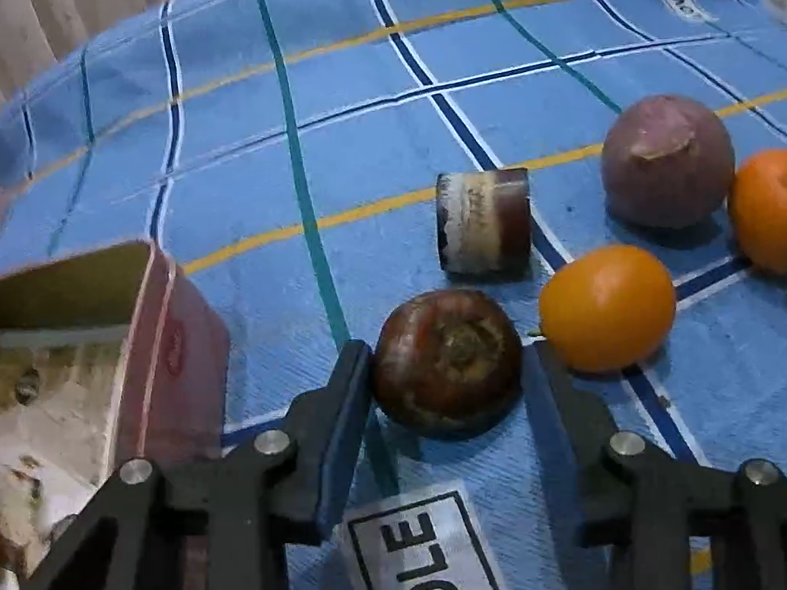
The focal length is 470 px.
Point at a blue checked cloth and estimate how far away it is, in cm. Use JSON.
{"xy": [272, 122], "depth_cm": 24.2}
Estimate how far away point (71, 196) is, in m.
0.23
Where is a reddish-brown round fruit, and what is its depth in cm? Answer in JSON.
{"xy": [445, 363], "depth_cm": 11.3}
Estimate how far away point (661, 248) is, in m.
0.16
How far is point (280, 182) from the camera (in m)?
0.20
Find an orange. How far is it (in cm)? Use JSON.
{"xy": [610, 305], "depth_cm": 11.3}
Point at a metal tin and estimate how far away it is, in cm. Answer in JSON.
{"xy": [483, 219], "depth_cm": 14.0}
